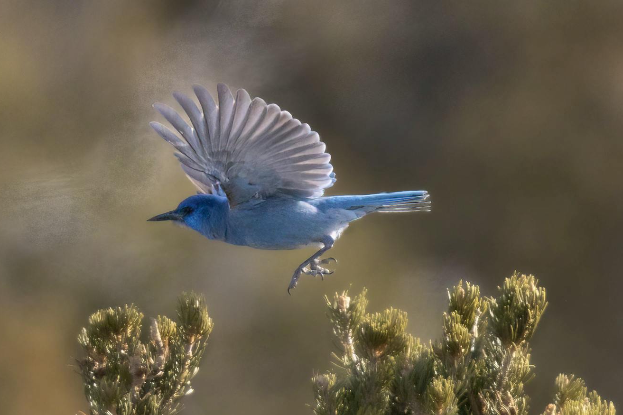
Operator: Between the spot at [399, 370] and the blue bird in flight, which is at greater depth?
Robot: the blue bird in flight
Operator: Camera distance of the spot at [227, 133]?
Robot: 43.1 inches
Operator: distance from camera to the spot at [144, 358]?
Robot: 32.6 inches
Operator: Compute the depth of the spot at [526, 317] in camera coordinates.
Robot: 32.6 inches
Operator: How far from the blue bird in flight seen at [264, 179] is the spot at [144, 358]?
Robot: 14.4 inches
